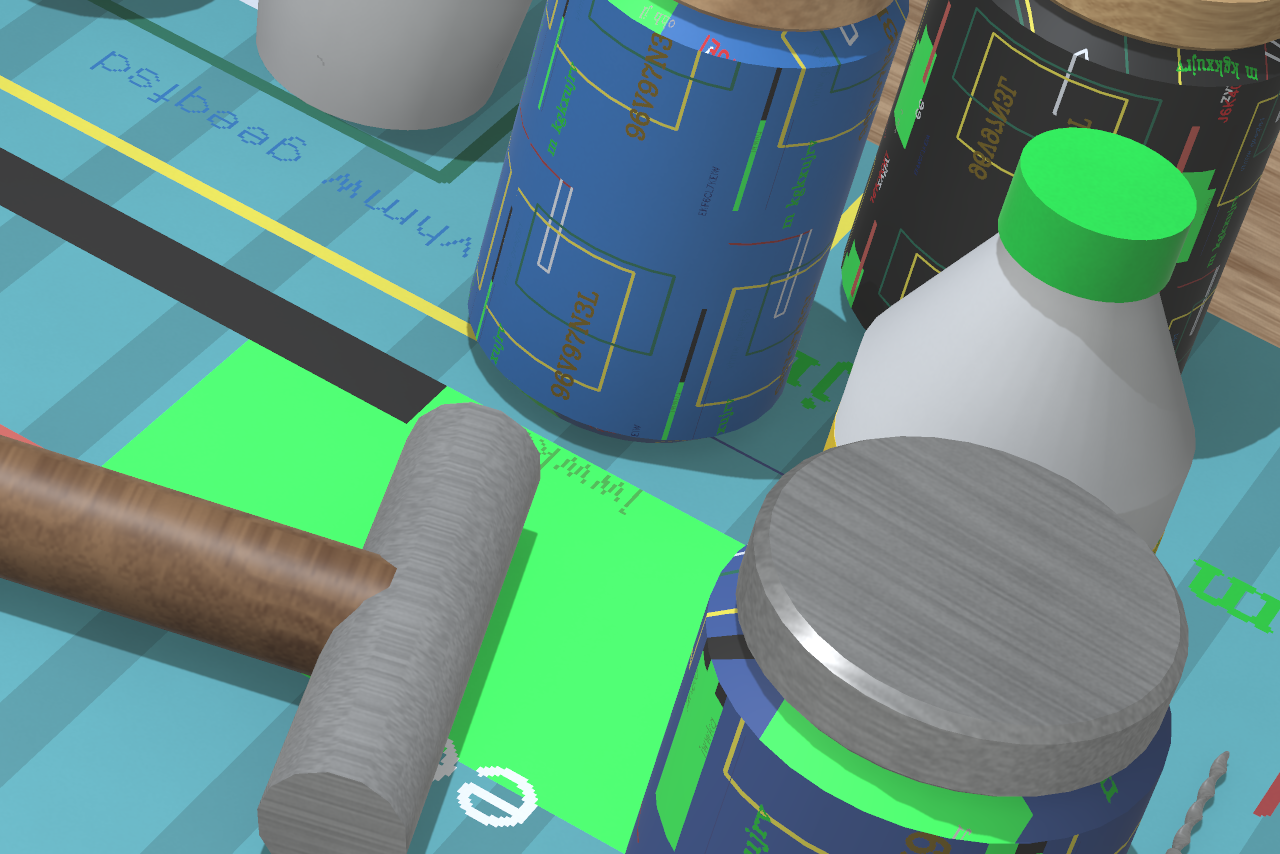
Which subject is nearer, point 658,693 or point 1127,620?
point 1127,620

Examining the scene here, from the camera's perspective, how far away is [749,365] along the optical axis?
855 millimetres

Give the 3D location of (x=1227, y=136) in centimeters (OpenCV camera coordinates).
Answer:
(11.7, -5.8, 85.5)

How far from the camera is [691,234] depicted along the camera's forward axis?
0.826 metres

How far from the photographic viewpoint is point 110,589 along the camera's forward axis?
30.56 inches

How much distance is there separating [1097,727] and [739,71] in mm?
201

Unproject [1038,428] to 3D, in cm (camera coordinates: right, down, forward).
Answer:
(6.5, 0.0, 70.3)

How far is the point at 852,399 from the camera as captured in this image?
725 mm

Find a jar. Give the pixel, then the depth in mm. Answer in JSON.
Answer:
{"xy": [922, 667], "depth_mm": 643}

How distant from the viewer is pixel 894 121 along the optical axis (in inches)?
35.07

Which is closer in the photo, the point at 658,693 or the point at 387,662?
the point at 387,662

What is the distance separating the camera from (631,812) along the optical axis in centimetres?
78.3

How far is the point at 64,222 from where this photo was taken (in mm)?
878

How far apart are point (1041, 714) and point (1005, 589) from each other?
28mm

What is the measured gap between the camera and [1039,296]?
0.701 m

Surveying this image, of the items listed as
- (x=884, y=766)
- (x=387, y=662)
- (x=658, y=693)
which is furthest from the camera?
(x=658, y=693)

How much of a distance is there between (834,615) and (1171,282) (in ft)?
0.823

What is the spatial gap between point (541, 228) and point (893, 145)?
0.291 feet
